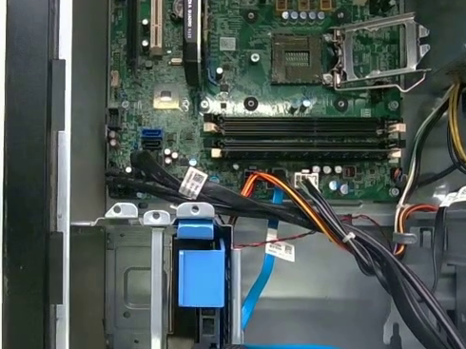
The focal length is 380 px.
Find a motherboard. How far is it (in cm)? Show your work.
Location: (227, 73)
Endpoints: (108, 88), (400, 92)
Size in pixels = sqrt((400 - 108)**2 + (92 - 88)**2) = 292 px
Real size ~ 24.3 cm
Depth = focal length * real size / size in pixels = 380 * 24.3 / 292 = 31.6 cm
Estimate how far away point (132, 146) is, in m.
0.32
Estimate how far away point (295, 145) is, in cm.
30.2
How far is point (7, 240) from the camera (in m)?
0.16
